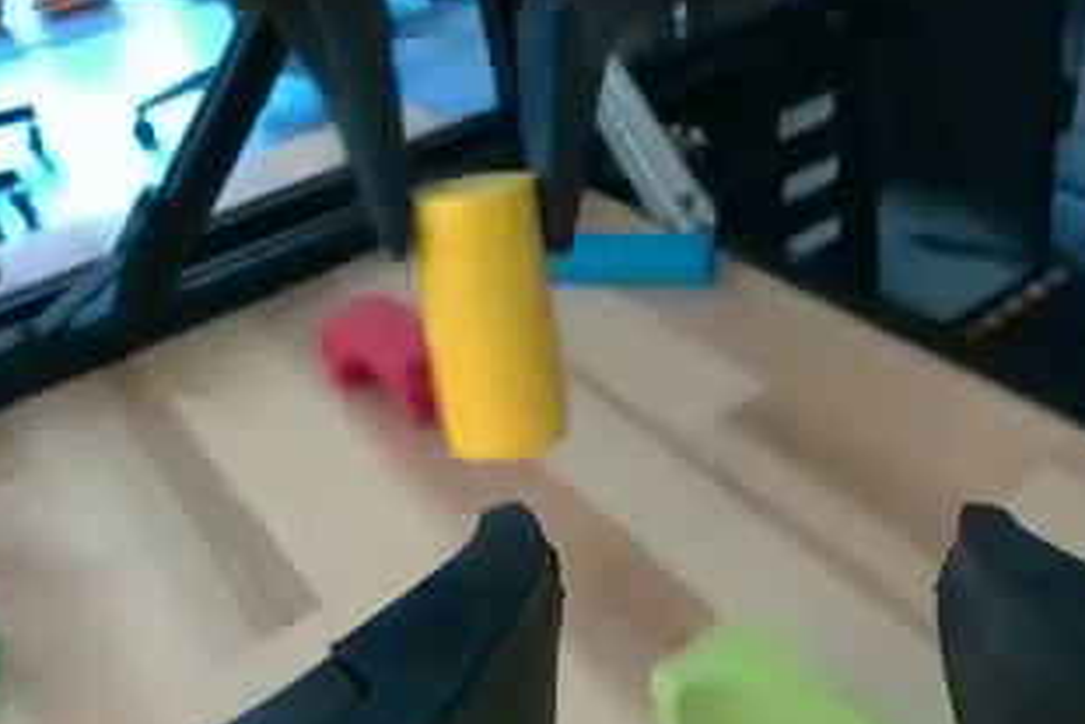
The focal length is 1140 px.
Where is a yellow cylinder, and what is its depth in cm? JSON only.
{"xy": [477, 236], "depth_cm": 23.9}
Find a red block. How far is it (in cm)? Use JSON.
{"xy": [369, 330], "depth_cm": 43.9}
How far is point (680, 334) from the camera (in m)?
0.46
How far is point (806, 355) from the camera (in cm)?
43.9
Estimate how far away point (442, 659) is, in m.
0.07
